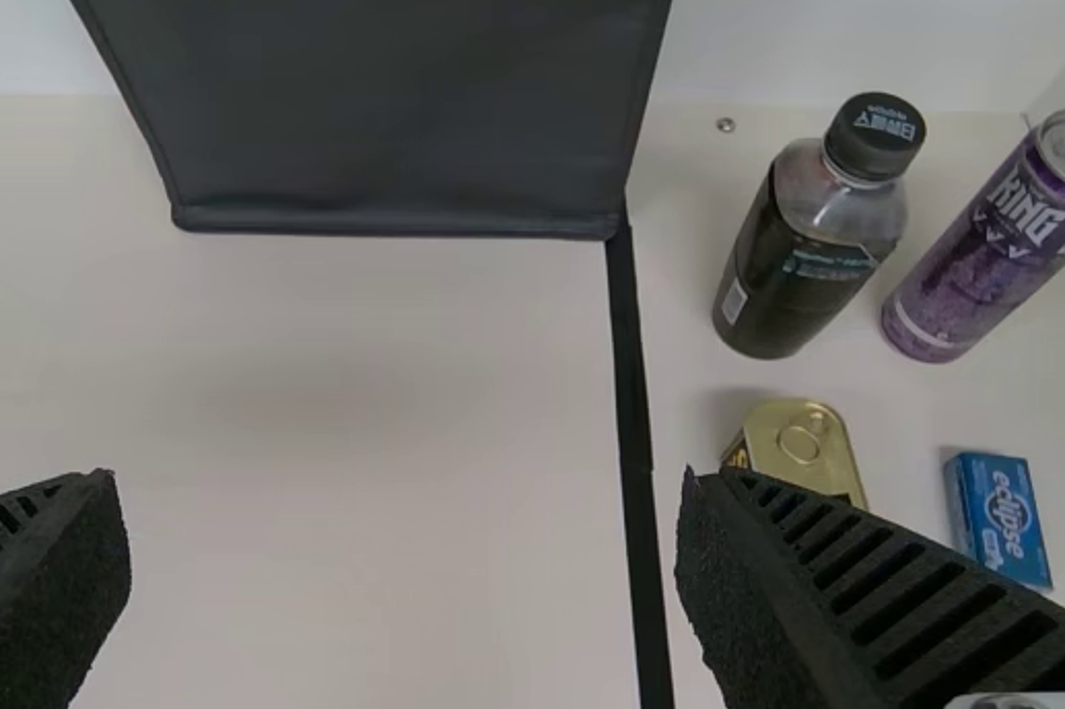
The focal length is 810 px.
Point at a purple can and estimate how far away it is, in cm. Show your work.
Location: (1047, 203)
Edge pixels: (974, 201), (1050, 276)
Apparent span = √((1050 - 974)² + (276 - 201)²) = 107 px
Real span ≈ 5.5 cm
Distance from the camera = focal length × real span / apparent span = 810 × 5.5 / 107 = 41.6 cm
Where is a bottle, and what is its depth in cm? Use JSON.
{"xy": [827, 215], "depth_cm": 39.5}
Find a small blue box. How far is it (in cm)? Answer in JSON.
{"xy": [987, 487], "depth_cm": 45.1}
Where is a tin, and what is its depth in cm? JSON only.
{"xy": [792, 440], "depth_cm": 43.2}
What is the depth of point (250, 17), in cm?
39.6
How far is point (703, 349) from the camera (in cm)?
50.8
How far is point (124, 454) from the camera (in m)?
0.472
